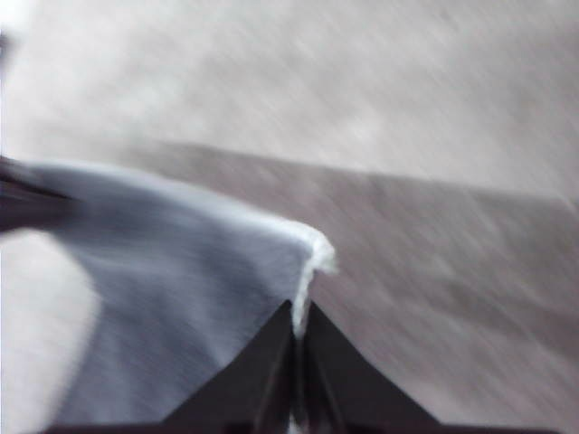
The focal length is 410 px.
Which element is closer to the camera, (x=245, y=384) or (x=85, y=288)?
(x=245, y=384)

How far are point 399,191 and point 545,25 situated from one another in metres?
0.081

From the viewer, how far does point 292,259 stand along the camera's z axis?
0.166 m

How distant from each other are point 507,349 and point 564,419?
0.024 m

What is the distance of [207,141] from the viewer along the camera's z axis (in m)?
0.264

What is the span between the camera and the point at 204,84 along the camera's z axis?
28.4 cm

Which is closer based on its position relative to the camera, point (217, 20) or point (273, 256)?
point (273, 256)

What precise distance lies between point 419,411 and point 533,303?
0.084 meters

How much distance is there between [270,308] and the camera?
172mm

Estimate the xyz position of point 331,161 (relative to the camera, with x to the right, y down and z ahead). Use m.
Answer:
(0.017, -0.026, 0.198)

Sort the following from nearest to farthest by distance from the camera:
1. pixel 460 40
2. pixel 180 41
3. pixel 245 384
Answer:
pixel 245 384, pixel 460 40, pixel 180 41

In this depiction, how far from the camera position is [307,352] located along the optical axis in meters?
0.099

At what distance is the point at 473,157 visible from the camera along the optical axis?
0.515ft

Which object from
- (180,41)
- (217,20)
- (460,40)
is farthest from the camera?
(180,41)

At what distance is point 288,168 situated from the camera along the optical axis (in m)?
0.214

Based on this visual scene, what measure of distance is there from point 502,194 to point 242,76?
177 millimetres

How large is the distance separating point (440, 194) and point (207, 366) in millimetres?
133

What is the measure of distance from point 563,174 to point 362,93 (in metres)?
0.095

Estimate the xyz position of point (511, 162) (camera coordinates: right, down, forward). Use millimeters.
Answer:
(77, -19, 148)

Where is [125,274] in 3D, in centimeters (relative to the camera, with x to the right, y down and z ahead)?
(-10.6, 3.6, 25.2)

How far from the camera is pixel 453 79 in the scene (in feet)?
0.559

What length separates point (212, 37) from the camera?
29.5cm

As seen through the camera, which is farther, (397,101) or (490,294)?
(397,101)
